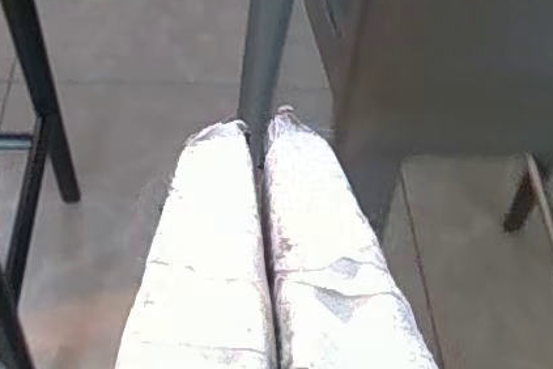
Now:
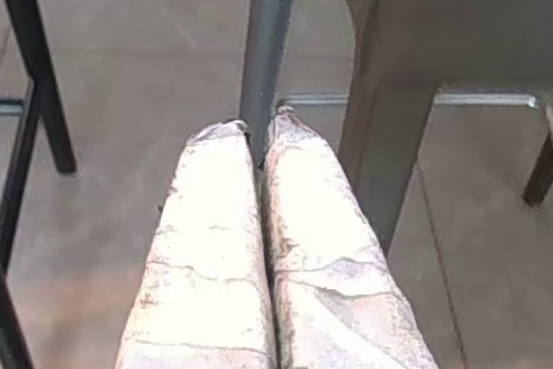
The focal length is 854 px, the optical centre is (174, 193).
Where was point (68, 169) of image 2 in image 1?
[73, 197]
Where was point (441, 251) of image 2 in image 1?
[425, 276]
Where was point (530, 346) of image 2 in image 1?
[508, 367]
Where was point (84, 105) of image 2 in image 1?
[87, 134]
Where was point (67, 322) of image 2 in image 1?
[73, 345]
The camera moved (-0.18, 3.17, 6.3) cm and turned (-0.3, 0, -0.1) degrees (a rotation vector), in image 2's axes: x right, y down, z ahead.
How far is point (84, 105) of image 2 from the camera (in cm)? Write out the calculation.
Same point in image 1: (87, 134)
Lens distortion: small
Without the rotation = (87, 134) rotated by (0.3, 0, 0.1) degrees = (87, 129)
Parallax in y = 129 - 105 = 24 px
Pixels from centre = 129 - 193 = -64 px
Depth = (focal length × move down - pixels from centre × move ahead) / parallax = (854 × 3.17 - (-64) × 6.3) / 24 = (2707.18 - (-403.2)) / 24 = 3110.38 / 24 = 129.6 cm
